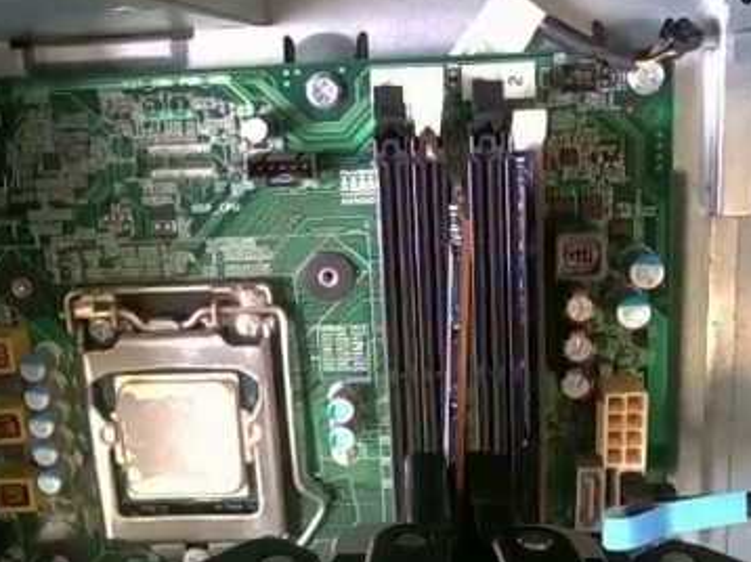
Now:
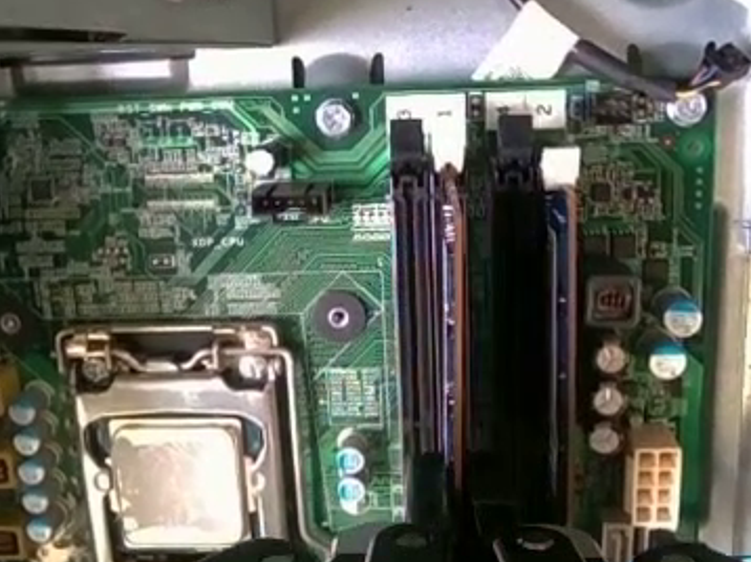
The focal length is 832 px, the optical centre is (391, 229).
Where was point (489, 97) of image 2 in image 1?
[465, 70]
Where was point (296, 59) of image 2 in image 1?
[287, 38]
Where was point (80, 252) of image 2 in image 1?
[87, 219]
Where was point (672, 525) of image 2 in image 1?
[641, 466]
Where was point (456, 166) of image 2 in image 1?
[434, 130]
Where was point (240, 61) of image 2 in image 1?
[235, 40]
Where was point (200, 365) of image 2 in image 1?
[199, 324]
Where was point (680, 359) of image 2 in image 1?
[645, 310]
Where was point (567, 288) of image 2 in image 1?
[536, 241]
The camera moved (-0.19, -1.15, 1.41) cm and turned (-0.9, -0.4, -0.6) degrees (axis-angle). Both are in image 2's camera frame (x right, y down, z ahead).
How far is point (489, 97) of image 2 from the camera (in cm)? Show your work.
In image 1: (465, 70)
Lens distortion: small
Corrected for the turn = (465, 70) rotated by (0.9, 0.4, 0.6) degrees = (473, 57)
Shift in y = 57 - 97 = -40 px
Pixels from centre = 57 - 229 = -172 px
Depth = (focal length · move down - pixels from centre · move ahead) / shift = (832 · (-1.15) - (-172) · 1.41) / (-40) = (-956.8 - (-242.52)) / (-40) = -714.28 / (-40) = 17.9 cm
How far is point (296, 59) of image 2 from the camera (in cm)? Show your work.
In image 1: (287, 38)
Lens distortion: small
Corrected for the turn = (287, 38) rotated by (0.9, 0.4, 0.6) degrees = (295, 23)
Shift in y = 23 - 59 = -36 px
Pixels from centre = 23 - 229 = -206 px
Depth = (focal length · move down - pixels from centre · move ahead) / shift = (832 · (-1.15) - (-206) · 1.41) / (-36) = (-956.8 - (-290.46)) / (-36) = -666.34 / (-36) = 18.5 cm
